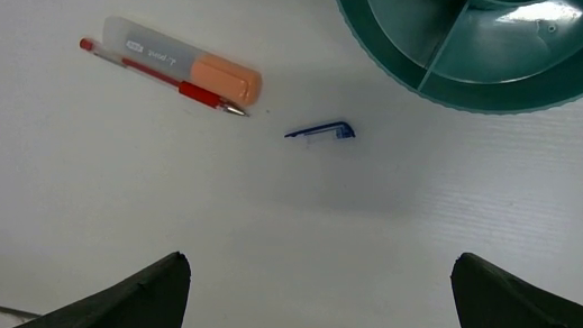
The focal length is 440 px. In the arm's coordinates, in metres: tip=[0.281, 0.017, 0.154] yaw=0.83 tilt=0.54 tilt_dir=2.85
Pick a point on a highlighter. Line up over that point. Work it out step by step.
Highlighter: at (152, 48)
Spot straight below the gripper: (385, 140)
Offset right in the picture ~ -0.169 m
Offset up in the picture ~ 0.059 m
Picture right, in the arm's axes = (cos(yaw), sin(yaw)) = (cos(0.83), sin(0.83)) = (0.675, 0.738)
Picture up, in the arm's axes = (-sin(yaw), cos(yaw)) = (-0.738, 0.675)
Move = offset right * picture right + offset up * picture up = -0.169 * (0.675, 0.738) + 0.059 * (-0.738, 0.675) = (-0.158, -0.085) m
New position = tip + move = (0.281, 0.017) + (-0.158, -0.085) = (0.123, -0.068) m
Distance to move = sqrt((-0.158)**2 + (-0.085)**2) = 0.179 m
Already lined up (within 0.02 m)? 0.179 >= 0.02, so no
